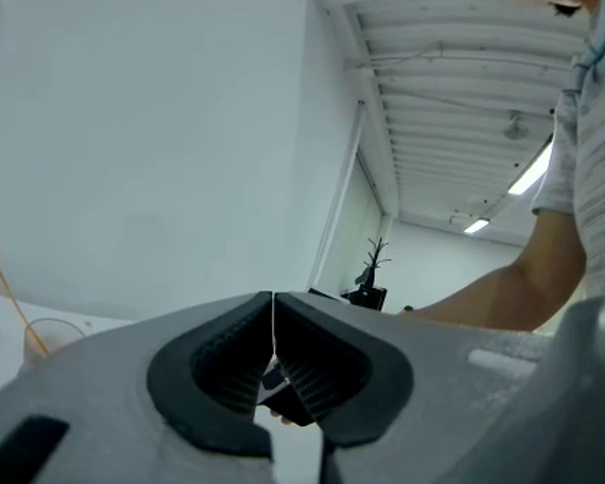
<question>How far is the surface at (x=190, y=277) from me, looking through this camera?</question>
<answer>708 millimeters</answer>
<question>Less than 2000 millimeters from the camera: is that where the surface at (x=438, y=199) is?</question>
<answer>no</answer>
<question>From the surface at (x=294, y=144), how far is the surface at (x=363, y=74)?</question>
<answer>948 millimeters</answer>
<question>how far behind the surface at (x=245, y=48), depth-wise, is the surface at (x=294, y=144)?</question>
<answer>450 millimeters</answer>
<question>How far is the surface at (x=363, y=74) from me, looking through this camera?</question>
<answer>1297 millimeters</answer>
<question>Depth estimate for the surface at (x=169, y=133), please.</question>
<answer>471 millimeters</answer>
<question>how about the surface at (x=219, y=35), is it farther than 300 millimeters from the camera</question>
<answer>yes</answer>
